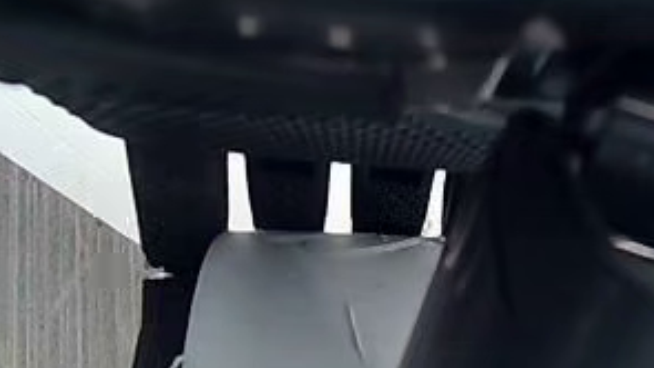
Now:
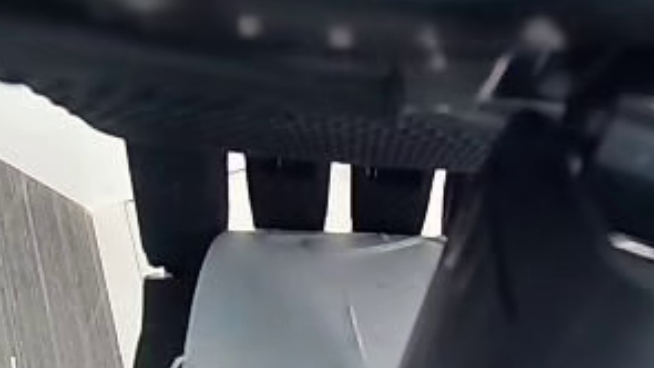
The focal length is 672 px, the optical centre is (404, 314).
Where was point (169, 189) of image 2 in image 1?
on the gripper
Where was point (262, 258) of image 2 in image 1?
moved
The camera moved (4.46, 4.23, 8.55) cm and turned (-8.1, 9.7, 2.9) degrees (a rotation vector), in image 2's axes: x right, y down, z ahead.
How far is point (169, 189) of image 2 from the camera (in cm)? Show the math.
In image 1: it moves with the camera, so can't triangulate
Depth by eye ≈ 11.8 cm
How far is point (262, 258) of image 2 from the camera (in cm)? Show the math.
In image 1: it moved, so can't triangulate
Depth by eye ≈ 12.7 cm
